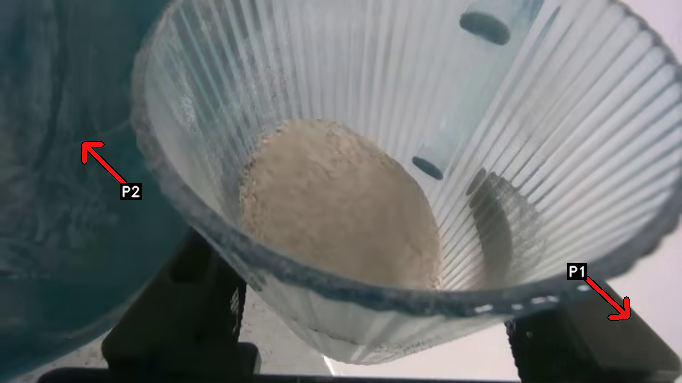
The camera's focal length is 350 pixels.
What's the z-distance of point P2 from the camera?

Approximately 0.131 metres

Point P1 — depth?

Approximately 0.070 metres

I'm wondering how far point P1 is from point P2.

Approximately 0.174 metres

